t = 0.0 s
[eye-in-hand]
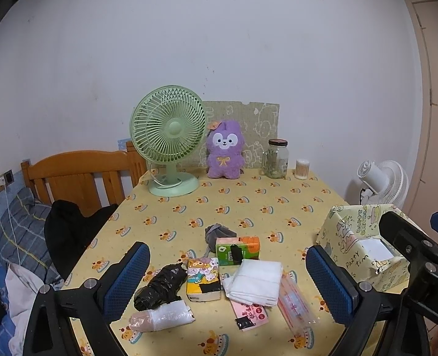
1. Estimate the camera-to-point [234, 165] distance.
Looks like 67.4cm.
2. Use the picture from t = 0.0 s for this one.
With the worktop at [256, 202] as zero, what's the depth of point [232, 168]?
Depth difference is 15.2cm.
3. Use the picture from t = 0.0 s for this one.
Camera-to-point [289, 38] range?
Depth: 59.0cm.
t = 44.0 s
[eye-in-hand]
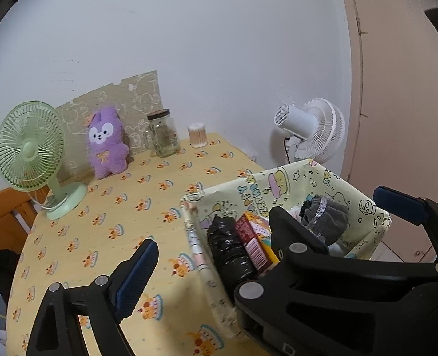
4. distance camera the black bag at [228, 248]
Roughly 18.2cm from the viewpoint.
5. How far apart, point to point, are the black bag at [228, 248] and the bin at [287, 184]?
It comes to 12.6cm.
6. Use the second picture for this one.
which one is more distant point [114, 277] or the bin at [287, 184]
the bin at [287, 184]
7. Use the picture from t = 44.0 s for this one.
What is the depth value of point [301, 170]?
The depth is 25.4cm.
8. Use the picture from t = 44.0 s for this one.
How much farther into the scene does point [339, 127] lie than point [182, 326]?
Point [339, 127] sits 40.0cm further back.
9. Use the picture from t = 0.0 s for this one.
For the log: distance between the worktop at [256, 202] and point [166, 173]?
I'd say 30.4cm.
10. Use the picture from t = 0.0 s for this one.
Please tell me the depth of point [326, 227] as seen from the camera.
Close to 30.2cm.
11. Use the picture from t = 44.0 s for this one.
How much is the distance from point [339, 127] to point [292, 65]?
approx 37.3cm
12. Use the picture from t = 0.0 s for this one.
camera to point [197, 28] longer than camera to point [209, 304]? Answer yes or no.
Yes.
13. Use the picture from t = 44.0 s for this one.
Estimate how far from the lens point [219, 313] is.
The depth is 10.1cm.
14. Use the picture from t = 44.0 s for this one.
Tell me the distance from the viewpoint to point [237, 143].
It's roughly 79.2cm from the lens.
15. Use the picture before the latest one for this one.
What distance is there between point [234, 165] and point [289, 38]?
Looks like 59.4cm.
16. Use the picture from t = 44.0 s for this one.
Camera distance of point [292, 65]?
70.3cm from the camera.
